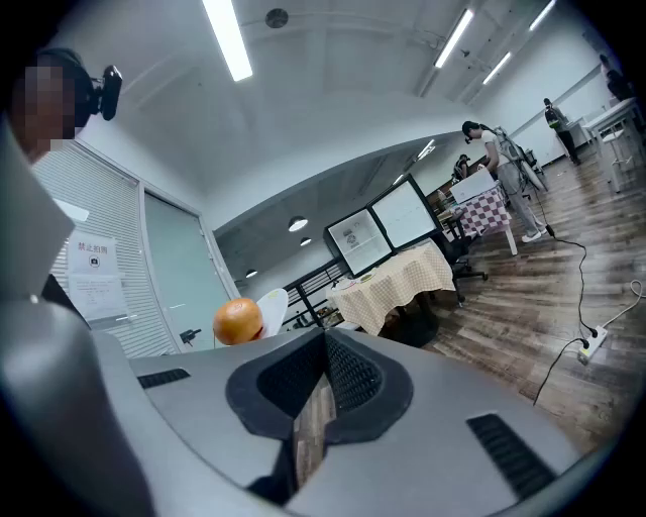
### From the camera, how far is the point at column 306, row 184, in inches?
It's about 87.9 inches away.

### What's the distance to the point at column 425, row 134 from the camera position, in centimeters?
It's 240.4 centimeters away.

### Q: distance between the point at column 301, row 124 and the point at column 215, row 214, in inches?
Best guess: 82.8 inches.

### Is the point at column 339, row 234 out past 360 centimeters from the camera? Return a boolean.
false

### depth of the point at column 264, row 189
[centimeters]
Roughly 205.5 centimeters.

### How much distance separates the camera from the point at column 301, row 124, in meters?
Around 2.201 meters.

